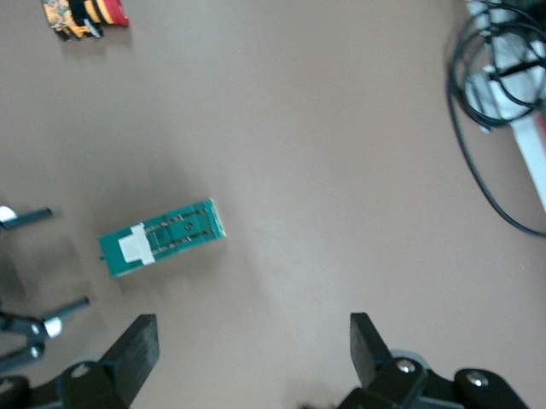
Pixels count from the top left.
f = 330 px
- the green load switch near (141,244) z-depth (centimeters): 32.8
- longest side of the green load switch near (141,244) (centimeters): 12.1
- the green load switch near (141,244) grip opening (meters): 0.043
